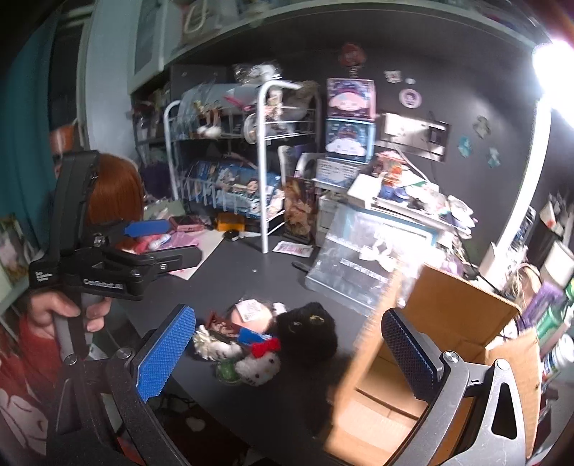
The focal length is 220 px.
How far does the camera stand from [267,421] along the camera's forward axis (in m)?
0.21

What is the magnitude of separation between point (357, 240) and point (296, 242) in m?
0.18

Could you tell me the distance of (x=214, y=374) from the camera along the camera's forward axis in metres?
0.26

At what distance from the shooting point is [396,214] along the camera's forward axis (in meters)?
0.38

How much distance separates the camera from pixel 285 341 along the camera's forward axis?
281 mm

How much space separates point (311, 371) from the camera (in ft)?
0.89

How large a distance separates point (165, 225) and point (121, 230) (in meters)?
0.06

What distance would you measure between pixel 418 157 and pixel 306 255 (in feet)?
1.21

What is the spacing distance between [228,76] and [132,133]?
523 millimetres

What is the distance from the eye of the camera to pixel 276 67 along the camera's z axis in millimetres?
406

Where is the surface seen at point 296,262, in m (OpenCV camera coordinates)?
(0.021, 0.040, 0.472)

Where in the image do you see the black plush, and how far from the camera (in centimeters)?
(309,332), 28.0 centimeters

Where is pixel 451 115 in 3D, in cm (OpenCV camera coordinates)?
(38.2, -29.8, 33.9)

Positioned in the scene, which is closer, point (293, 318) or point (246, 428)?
point (246, 428)

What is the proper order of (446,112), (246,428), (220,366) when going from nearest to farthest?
(246,428)
(220,366)
(446,112)

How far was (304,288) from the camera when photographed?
0.41m

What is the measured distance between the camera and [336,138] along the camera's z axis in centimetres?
40.3

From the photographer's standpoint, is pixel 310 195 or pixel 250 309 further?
pixel 310 195
